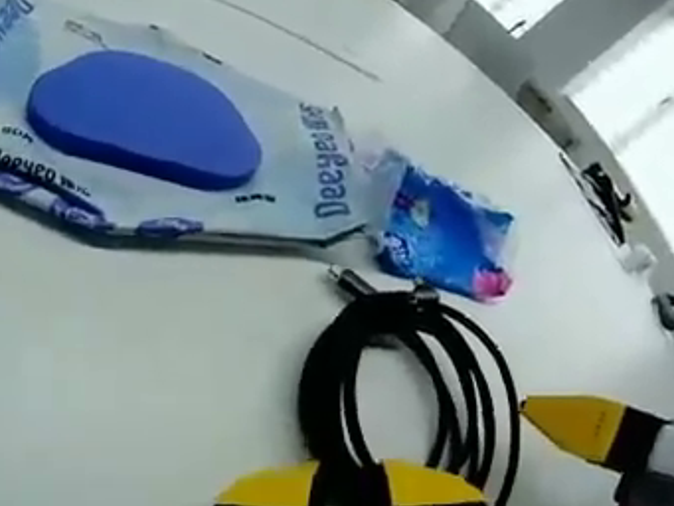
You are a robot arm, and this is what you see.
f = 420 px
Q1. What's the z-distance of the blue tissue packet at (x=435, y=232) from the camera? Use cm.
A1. That's 26.2 cm.

